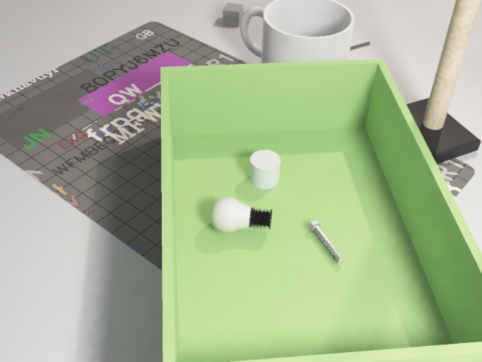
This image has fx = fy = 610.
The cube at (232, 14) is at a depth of 736 millimeters.
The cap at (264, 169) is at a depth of 514 millimeters.
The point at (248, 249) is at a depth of 478 millimeters.
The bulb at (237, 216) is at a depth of 474 millimeters.
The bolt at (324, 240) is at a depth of 477 millimeters.
